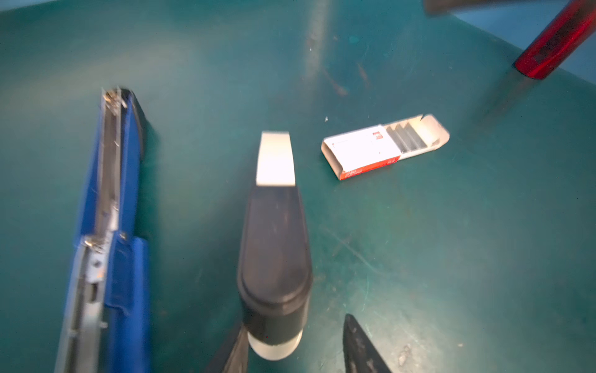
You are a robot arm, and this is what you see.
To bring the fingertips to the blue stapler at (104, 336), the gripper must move 0.100 m to the left, 0.020 m down and 0.009 m forward.
